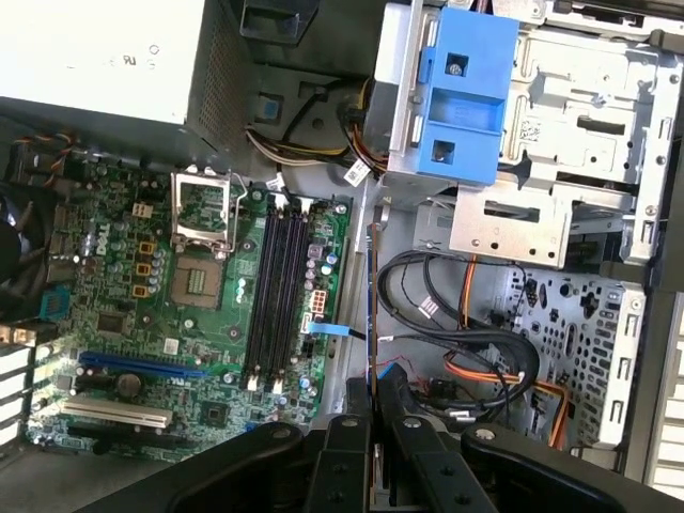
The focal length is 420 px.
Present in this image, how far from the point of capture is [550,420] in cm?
27.5

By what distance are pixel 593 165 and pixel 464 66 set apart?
0.276 feet

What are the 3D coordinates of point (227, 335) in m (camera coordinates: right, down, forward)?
(-0.098, 0.062, 0.358)

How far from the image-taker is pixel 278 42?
217 millimetres

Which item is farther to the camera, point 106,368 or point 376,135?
point 106,368

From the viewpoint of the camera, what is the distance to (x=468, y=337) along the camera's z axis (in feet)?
1.10

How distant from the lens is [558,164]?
215 mm

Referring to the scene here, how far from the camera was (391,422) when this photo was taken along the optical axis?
112mm

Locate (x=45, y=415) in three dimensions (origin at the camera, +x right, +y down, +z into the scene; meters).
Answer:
(-0.254, 0.131, 0.356)

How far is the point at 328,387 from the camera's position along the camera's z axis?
1.215 ft

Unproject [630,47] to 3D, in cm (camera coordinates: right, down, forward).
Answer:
(14.8, -11.0, 21.5)

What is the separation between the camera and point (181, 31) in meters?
0.21

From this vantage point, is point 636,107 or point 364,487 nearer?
point 364,487

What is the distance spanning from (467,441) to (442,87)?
0.542ft

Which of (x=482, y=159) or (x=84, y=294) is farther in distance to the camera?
(x=84, y=294)

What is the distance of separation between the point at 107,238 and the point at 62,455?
7.35 inches

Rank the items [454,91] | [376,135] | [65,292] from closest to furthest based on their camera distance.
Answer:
[454,91]
[376,135]
[65,292]

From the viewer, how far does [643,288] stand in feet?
0.70

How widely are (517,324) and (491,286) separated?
0.146 feet

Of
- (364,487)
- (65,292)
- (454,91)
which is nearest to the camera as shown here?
(364,487)

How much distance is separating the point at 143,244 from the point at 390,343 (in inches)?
8.86

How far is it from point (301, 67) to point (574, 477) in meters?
0.36

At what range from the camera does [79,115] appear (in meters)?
0.23
